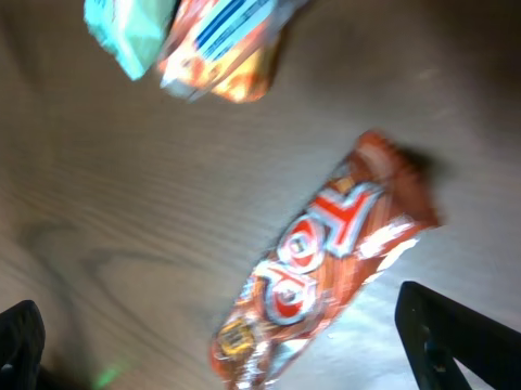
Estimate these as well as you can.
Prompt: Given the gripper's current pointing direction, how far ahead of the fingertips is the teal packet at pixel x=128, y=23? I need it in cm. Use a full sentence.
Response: The approach-axis offset between the TCP and the teal packet at pixel x=128, y=23 is 11.3 centimetres.

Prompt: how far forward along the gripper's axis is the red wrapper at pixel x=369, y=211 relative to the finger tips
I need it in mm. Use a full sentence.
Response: The red wrapper at pixel x=369, y=211 lies ahead of the gripper tips, along the gripper axis, by 58 millimetres.

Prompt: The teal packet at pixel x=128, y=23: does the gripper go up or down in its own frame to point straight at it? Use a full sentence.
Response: In the end effector's frame, pointing straight at the teal packet at pixel x=128, y=23 requires the gripper to move up.

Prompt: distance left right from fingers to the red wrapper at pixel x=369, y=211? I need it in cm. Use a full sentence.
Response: The left/right gap between the gripper fingers and the red wrapper at pixel x=369, y=211 measures 6.6 centimetres to the right.

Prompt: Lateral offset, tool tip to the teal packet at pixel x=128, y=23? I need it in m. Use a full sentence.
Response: The horizontal offset in the image from the tool tip to the teal packet at pixel x=128, y=23 is 0.039 metres to the left.

